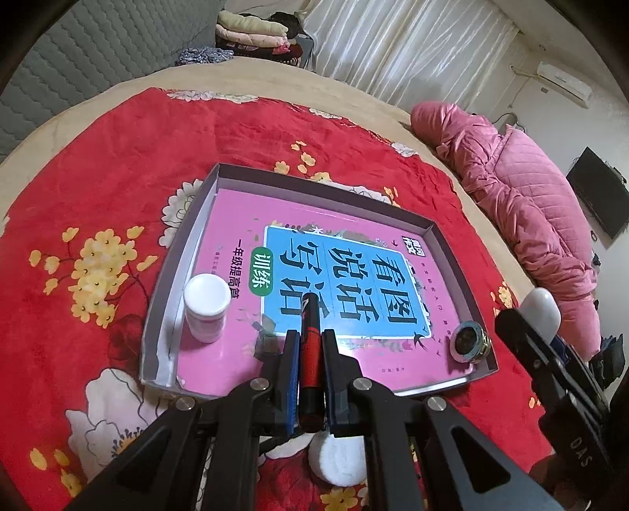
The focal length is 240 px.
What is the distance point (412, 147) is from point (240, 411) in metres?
0.868

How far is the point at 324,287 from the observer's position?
0.700 feet

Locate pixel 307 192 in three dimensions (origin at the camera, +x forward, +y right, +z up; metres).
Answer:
(0.271, -0.005, 0.097)

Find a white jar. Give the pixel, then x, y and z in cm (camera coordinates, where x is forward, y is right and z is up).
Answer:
(206, 301), at (12.0, -5.6, -1.4)

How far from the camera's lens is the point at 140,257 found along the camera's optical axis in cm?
16.8

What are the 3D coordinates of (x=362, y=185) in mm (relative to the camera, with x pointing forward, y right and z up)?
(347, 77, 138)

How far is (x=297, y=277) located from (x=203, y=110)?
0.386 m

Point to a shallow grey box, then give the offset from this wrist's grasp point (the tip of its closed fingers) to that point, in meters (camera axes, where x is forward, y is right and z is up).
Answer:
(321, 189), offset (0.142, 0.011, 0.135)

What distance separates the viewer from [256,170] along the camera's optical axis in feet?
0.800

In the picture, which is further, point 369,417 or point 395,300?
point 395,300

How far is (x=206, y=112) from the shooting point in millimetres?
340

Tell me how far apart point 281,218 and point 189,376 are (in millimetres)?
178

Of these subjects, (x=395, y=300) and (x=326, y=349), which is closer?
(x=326, y=349)

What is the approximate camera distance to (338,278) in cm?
22.5

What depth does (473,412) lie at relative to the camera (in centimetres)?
18.5

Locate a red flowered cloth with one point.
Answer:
(118, 157)

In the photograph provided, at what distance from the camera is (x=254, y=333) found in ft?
0.546

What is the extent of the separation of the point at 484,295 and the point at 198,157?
1.564ft

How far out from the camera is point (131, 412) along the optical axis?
9.8cm
